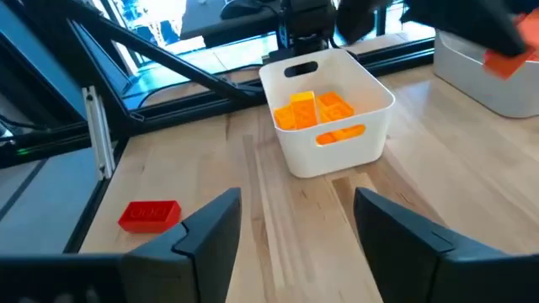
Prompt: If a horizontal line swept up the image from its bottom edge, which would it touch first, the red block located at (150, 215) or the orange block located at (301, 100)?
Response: the red block

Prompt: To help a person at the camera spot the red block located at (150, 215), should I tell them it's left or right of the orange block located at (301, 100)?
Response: left

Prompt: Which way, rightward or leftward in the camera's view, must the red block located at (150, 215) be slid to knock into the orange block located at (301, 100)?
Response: rightward

